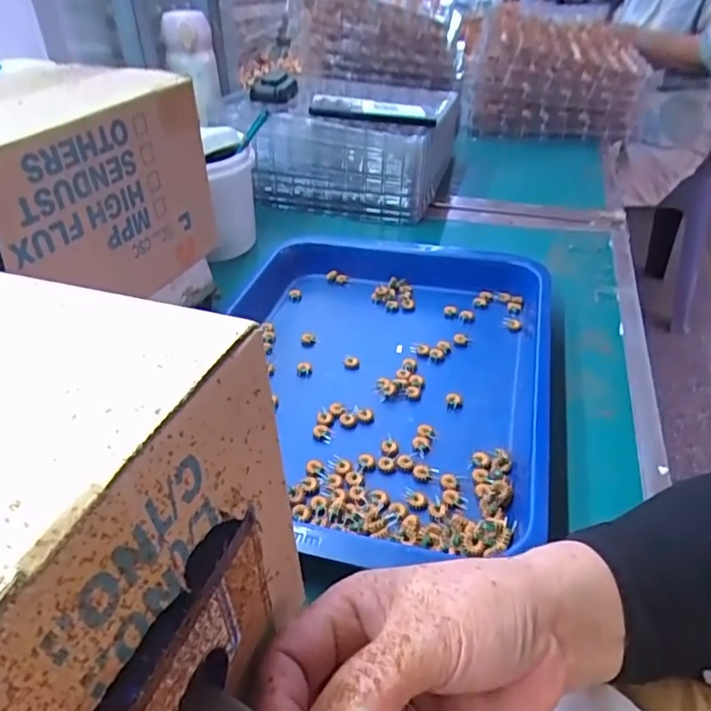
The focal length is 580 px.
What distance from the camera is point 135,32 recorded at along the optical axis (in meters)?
0.662

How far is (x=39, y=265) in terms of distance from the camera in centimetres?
38.8

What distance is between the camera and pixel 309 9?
1008mm

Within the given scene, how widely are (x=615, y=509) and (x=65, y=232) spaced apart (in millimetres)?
465

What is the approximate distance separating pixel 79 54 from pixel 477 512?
0.699 metres

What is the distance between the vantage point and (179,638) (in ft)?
0.493

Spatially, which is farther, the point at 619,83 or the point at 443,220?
the point at 619,83

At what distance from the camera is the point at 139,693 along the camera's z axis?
5.42 inches

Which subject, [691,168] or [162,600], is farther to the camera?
[691,168]

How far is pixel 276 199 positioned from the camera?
2.564 feet

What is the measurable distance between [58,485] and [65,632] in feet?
0.101

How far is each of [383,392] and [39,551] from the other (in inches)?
15.01

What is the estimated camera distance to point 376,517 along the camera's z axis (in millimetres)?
382

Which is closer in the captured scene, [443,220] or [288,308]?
[288,308]

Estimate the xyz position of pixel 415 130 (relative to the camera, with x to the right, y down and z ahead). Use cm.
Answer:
(7.4, -28.0, 71.9)

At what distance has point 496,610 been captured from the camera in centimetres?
21.2

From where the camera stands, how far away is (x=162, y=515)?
0.149 m

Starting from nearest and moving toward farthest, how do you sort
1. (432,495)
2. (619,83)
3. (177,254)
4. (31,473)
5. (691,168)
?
(31,473)
(432,495)
(177,254)
(619,83)
(691,168)

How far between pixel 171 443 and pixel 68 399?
29mm

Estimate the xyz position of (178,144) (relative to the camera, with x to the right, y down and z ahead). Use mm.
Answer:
(-148, -176, 481)

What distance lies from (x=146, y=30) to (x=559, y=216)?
0.549 m

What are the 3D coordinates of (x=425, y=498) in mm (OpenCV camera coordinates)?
(48, 99, 399)

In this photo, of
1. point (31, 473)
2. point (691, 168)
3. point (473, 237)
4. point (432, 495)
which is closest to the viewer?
point (31, 473)
